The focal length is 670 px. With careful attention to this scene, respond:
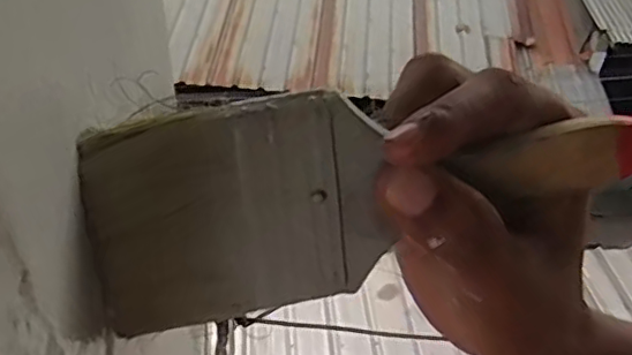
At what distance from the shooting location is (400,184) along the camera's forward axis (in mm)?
178

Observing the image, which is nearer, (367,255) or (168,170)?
(168,170)

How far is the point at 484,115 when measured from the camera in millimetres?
183

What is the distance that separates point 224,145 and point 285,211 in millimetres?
25

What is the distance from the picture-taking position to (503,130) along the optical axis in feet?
0.617

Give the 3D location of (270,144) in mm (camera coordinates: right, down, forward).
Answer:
(-12, -9, 175)

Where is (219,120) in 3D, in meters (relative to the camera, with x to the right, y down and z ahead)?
(-0.024, -0.015, 0.170)

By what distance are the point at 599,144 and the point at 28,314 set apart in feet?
0.527

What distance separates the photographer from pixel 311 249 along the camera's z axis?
18.6cm

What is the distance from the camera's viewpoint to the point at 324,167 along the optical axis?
0.179 m

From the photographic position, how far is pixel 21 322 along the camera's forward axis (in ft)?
0.407

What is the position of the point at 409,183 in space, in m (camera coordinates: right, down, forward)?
(0.025, 0.002, 0.177)

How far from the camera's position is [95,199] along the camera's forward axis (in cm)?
16.2

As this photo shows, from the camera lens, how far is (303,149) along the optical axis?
0.177 metres

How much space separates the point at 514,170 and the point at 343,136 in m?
0.054

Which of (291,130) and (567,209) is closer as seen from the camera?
(291,130)

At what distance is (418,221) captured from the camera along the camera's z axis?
0.593ft

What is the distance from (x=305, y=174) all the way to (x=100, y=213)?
0.171ft

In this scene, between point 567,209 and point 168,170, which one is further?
point 567,209
